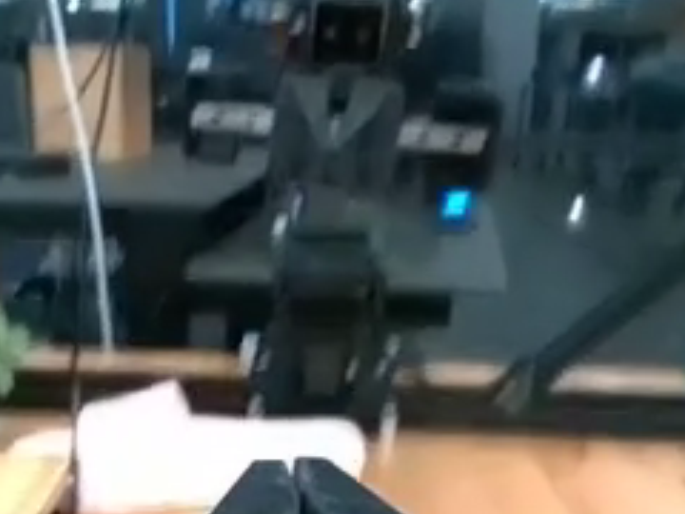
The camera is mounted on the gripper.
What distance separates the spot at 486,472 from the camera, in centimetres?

69.2 cm.

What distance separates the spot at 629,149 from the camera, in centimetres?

296.0 cm.

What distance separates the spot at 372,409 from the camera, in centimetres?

75.1 cm.

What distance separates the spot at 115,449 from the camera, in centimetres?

58.9 cm.

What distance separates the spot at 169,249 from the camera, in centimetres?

107.1 cm.

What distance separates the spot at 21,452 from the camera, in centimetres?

59.6 cm.

